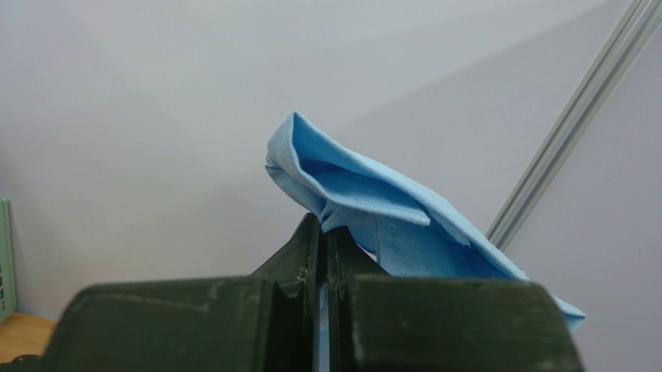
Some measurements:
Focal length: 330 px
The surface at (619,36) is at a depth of 46.6 cm.
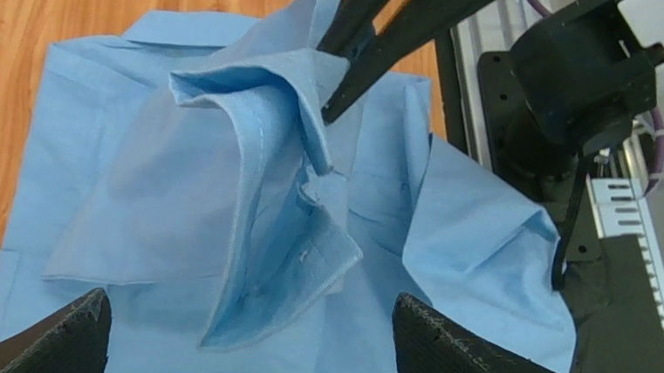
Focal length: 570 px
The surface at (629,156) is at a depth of 51.7 cm.
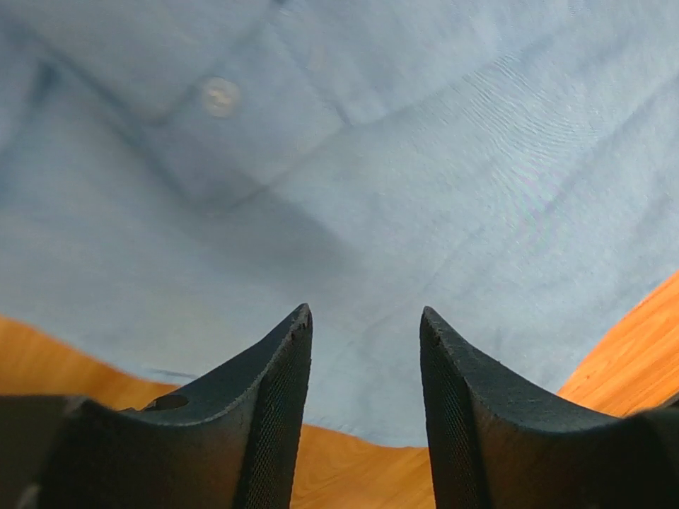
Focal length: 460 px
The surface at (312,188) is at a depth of 18.0 cm.
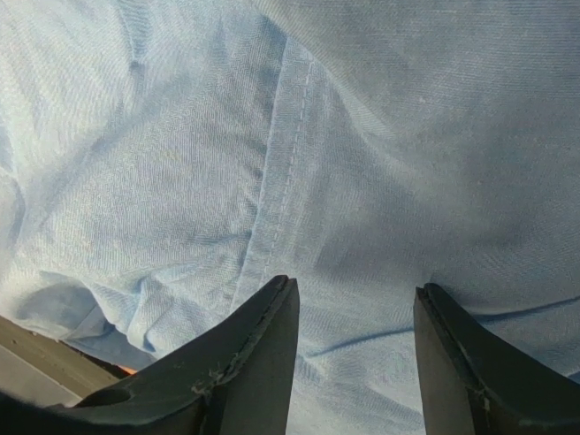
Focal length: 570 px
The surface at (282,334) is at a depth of 12.4 cm.
